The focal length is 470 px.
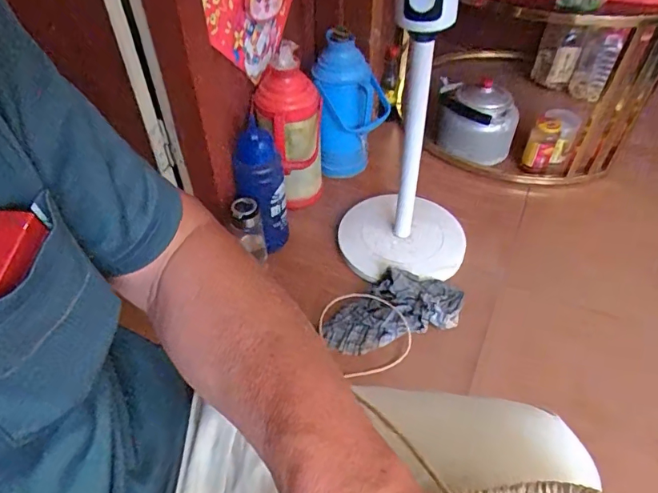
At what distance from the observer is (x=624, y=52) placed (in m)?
1.183

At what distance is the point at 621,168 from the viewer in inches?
51.66

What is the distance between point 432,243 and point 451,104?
0.408m

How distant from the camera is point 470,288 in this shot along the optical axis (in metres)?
1.103

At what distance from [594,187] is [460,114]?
0.408 meters

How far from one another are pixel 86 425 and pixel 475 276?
963mm

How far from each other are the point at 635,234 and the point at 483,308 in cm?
40.8

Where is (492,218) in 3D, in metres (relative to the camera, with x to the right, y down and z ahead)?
(0.424, -0.074, 1.222)

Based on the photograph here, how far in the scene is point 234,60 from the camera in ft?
3.211

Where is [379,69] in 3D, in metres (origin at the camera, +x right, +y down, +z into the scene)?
(0.143, -0.507, 1.348)

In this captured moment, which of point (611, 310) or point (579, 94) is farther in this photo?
point (579, 94)

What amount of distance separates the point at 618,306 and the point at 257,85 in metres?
0.917

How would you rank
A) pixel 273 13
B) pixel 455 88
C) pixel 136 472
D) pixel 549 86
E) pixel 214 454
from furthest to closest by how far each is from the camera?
1. pixel 549 86
2. pixel 455 88
3. pixel 273 13
4. pixel 214 454
5. pixel 136 472

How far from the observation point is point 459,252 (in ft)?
3.544

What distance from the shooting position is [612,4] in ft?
3.146

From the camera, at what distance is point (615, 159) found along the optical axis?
1.349 m

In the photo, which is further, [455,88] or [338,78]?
[455,88]

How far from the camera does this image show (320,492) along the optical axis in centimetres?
21.6

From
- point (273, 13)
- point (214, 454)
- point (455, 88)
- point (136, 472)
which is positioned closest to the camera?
point (136, 472)

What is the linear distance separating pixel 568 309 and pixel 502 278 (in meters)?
0.151

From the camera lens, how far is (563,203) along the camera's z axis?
123.3cm

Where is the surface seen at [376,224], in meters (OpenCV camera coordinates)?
(0.112, -0.052, 1.110)

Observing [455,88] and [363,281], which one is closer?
[363,281]
